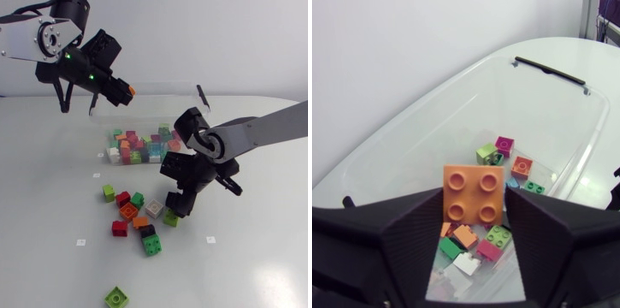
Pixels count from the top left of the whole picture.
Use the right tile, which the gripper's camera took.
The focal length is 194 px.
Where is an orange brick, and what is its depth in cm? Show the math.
Pixel: (473, 183)
Edge pixels: (472, 223), (474, 166)
Size in pixels = sqrt((474 - 472)^2 + (223 - 166)^2) = 57 px
True size: about 3.0 cm
Depth = focal length * true size / size in pixels = 194 * 3.0 / 57 = 10.2 cm
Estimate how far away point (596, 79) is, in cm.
49.2
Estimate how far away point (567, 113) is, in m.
0.248
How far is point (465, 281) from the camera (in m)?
0.236
